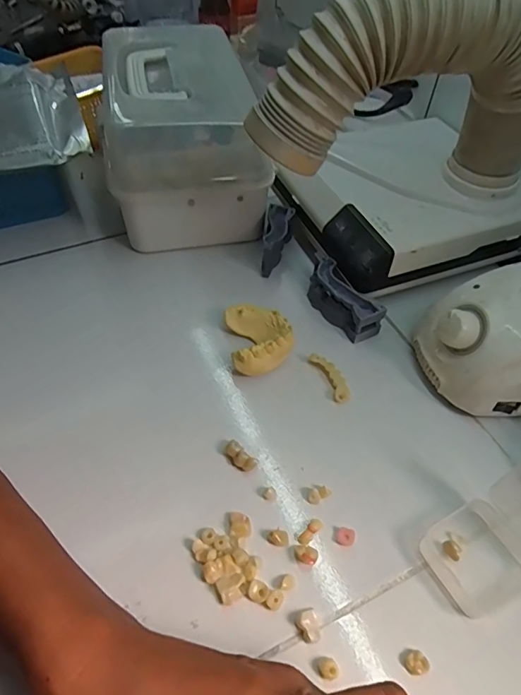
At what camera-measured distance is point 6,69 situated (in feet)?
1.669

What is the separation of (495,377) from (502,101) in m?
0.209

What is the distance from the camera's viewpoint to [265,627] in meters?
0.272

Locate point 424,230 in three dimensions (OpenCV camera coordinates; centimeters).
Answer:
(14.5, -10.3, 40.8)

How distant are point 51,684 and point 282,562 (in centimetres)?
14.3

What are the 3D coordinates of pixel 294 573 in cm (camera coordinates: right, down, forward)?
(2.1, 14.2, 28.9)

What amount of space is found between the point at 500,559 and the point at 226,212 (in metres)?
0.366

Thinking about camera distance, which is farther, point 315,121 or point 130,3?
point 130,3

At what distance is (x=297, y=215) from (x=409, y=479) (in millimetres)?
277

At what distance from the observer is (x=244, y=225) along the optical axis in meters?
0.476

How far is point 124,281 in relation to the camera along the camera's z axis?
495 mm

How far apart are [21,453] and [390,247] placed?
52.4cm

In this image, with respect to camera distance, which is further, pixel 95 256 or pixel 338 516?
pixel 95 256

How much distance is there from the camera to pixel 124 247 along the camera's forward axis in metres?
0.478

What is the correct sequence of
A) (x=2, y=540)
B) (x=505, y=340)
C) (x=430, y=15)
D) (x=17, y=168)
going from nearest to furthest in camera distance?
(x=2, y=540) < (x=430, y=15) < (x=505, y=340) < (x=17, y=168)

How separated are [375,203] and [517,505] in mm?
278

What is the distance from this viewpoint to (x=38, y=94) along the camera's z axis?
0.504 m

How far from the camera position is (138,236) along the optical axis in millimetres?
460

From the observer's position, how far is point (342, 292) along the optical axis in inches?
16.19

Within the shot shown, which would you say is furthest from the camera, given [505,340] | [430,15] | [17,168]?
[17,168]

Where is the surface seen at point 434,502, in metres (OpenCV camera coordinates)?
(0.120, 0.107, 0.319)

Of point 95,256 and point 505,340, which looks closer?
point 505,340

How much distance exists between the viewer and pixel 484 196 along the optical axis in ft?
1.375
